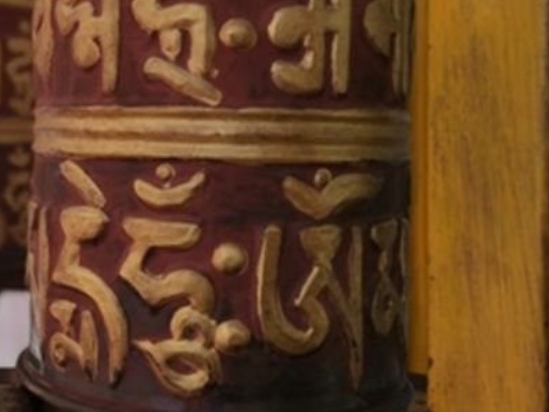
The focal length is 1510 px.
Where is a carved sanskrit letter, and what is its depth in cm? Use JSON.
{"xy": [193, 318], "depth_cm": 116.9}
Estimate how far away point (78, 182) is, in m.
1.224
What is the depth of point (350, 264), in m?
1.193
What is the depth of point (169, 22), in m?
1.177
